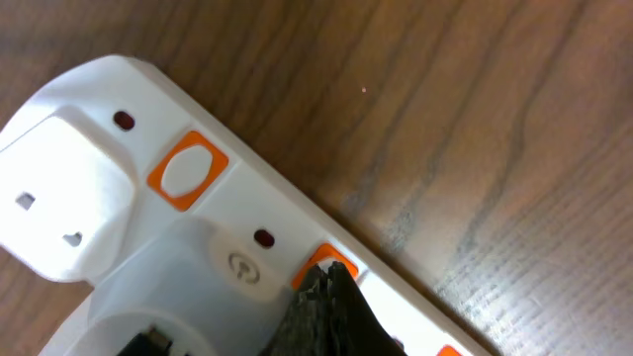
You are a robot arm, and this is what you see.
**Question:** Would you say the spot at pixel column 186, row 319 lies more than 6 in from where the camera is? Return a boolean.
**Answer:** False

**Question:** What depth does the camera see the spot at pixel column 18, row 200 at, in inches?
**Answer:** 3.8

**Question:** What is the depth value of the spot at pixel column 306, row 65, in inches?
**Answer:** 4.3

